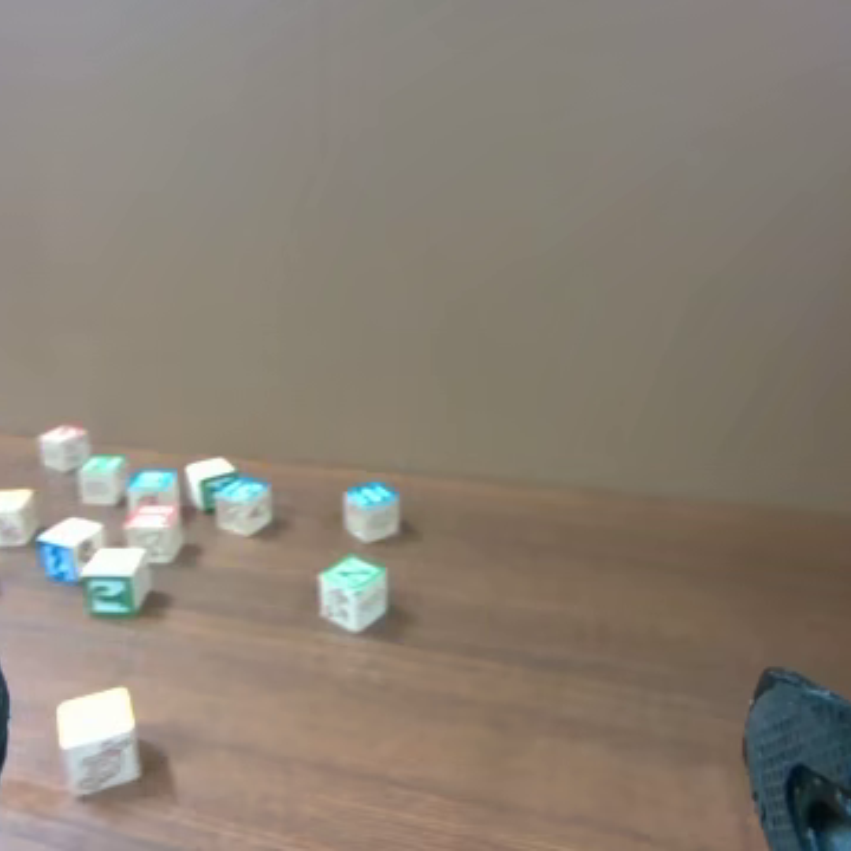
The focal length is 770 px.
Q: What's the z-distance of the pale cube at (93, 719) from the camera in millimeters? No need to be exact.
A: Maybe 337 mm.
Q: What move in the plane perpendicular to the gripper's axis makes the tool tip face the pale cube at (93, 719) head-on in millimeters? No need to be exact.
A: 127 mm left and 188 mm down.
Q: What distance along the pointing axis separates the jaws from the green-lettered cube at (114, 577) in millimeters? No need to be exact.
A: The green-lettered cube at (114, 577): 304 mm.
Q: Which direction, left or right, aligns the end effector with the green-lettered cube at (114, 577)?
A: The answer is left.
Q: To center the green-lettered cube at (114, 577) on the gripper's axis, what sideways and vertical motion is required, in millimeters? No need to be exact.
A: It's 159 mm left and 202 mm down.
